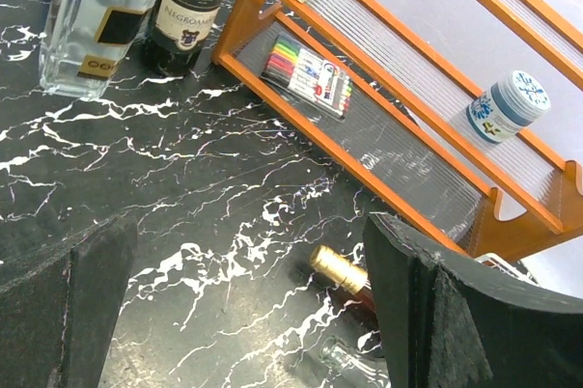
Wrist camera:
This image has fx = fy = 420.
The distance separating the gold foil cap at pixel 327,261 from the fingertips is 334 mm.
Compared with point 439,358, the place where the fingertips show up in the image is higher.
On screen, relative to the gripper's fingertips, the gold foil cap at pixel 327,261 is lower.
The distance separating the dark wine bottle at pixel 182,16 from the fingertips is 393 mm.
